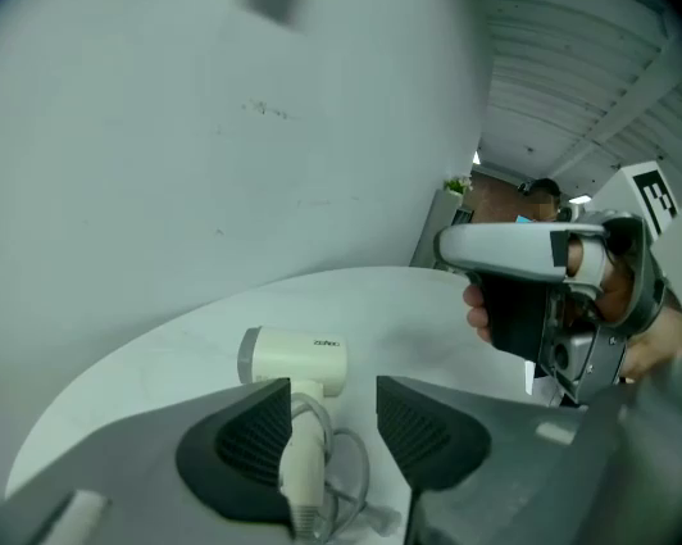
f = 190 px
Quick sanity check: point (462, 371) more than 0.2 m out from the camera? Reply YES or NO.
YES.
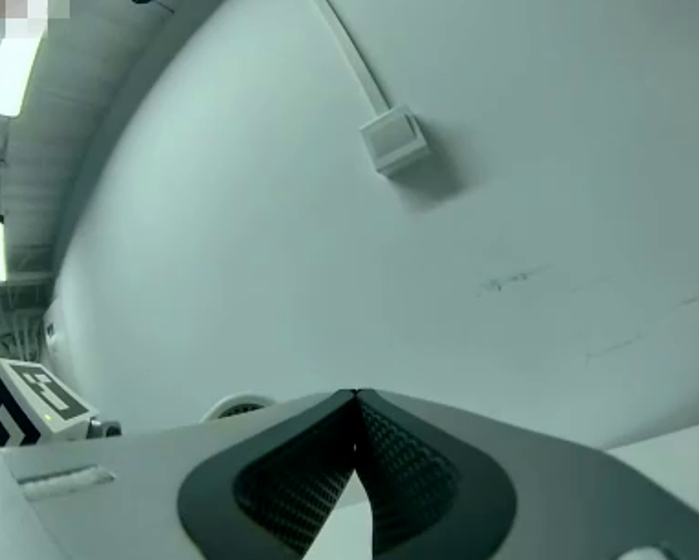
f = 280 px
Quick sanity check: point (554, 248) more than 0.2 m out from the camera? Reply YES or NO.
YES.
